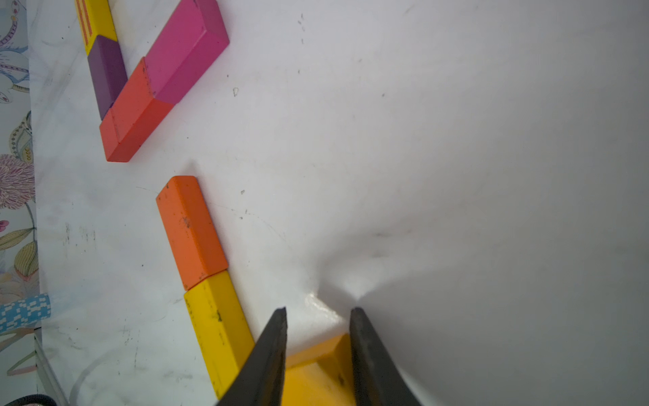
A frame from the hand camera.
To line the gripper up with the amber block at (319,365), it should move 0.0 inches to the right and 0.3 inches down.
